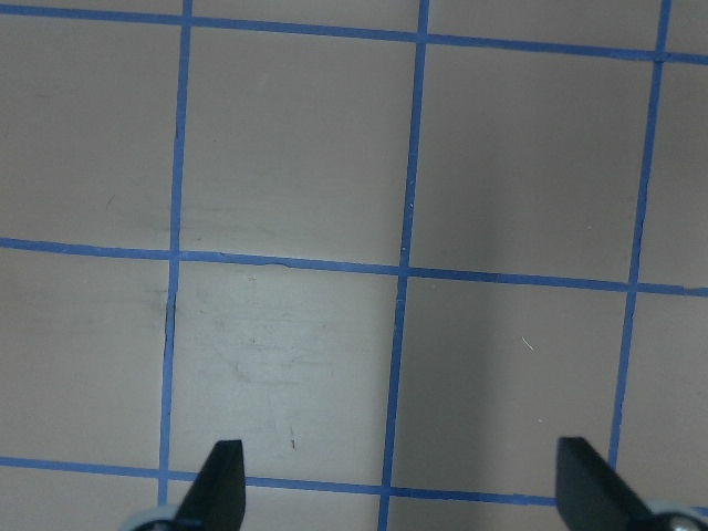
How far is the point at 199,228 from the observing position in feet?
1.756

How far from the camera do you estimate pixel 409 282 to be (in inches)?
21.18

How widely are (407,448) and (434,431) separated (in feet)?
0.111

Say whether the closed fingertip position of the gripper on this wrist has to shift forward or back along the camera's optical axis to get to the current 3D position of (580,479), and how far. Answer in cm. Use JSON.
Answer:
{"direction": "back", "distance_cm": 3.0}

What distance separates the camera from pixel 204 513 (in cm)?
11.0

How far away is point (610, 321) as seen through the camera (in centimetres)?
54.0

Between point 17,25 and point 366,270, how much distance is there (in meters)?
0.439

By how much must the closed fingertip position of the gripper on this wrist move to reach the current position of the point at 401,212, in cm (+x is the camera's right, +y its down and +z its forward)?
(3.2, -11.2, 37.3)

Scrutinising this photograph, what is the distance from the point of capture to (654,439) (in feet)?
1.798

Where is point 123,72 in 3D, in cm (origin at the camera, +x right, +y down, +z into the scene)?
(-24.2, -19.8, 52.5)

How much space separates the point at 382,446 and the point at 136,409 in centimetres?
26.6

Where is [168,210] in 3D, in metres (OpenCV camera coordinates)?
(-0.199, -0.056, 0.534)

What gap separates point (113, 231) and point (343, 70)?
292 millimetres

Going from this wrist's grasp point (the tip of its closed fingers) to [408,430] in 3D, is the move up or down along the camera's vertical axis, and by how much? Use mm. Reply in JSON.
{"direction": "down", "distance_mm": 120}

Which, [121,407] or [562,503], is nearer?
[562,503]

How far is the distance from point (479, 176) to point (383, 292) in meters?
0.157

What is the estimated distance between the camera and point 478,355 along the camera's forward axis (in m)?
0.543

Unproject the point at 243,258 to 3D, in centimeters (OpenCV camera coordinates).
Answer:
(-12.1, -0.7, 53.7)

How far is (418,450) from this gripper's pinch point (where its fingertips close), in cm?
41.7

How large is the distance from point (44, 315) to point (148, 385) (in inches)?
5.21

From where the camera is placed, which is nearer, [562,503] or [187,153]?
[562,503]

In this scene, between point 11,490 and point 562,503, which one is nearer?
point 562,503

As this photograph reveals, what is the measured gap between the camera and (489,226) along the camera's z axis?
21.02 inches

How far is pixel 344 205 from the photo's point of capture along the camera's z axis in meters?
0.533

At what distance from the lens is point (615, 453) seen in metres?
0.549
